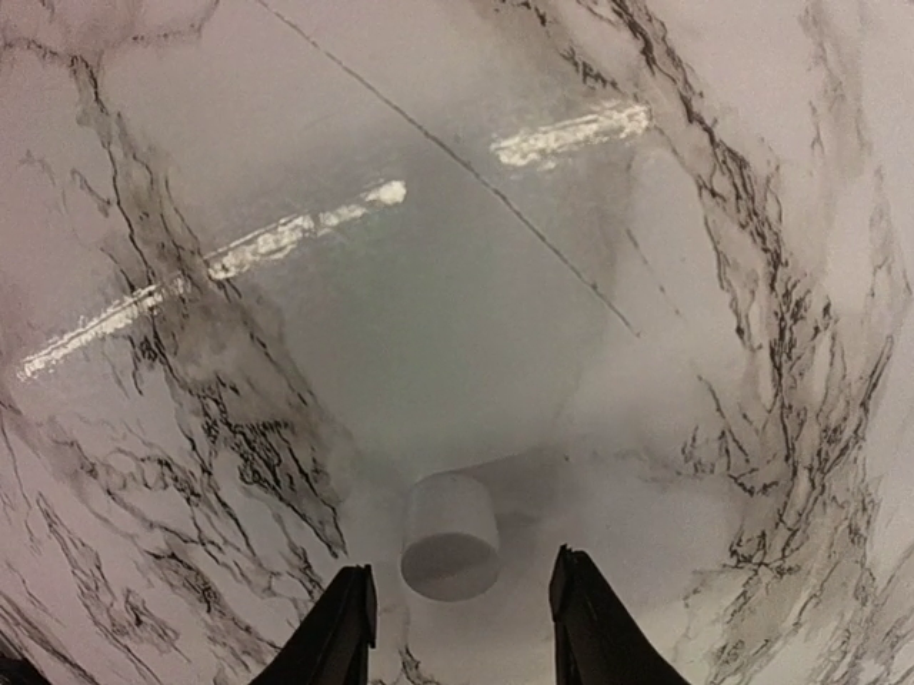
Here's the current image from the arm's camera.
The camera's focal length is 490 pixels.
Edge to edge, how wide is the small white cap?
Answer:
1.8 centimetres
